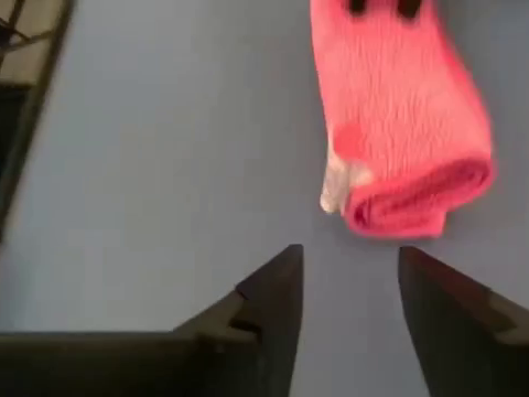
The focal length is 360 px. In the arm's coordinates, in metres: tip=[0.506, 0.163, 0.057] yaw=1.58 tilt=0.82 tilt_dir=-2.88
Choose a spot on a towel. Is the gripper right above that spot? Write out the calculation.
Towel: at (410, 167)
Going straight down, the gripper lands at: (372, 291)
Offset right in the picture ≈ 0.021 m
Offset up in the picture ≈ 0.042 m
Picture right, in the arm's axes = (cos(yaw), sin(yaw)) = (cos(1.58), sin(1.58)) = (-0.009, 1.000)
Picture up, in the arm's axes = (-sin(yaw), cos(yaw)) = (-1.000, -0.009)
Move = offset right × picture right + offset up × picture up = 0.021 × (-0.009, 1.000) + 0.042 × (-1.000, -0.009) = (-0.042, 0.021) m
Target = tip + move = (0.506, 0.163) + (-0.042, 0.021) = (0.464, 0.184) m
Length of the move = √((-0.042)² + 0.021²) = 0.047 m
Lined up (within 0.02 m)? 0.047 ≥ 0.02, so no
